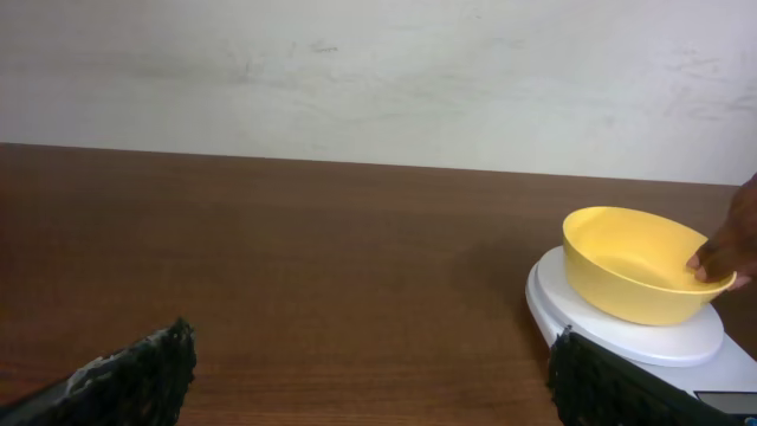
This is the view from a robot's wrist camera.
- If the robot shifts sideways to the camera's right, does it go away from or toward the pale-yellow bowl at 629,247?
(A) away from (B) toward
- (B) toward
- Nudging the pale-yellow bowl at 629,247 so it sits further from the image's vertical centre line means moving it which way, right or left?
(A) left (B) right
- (B) right
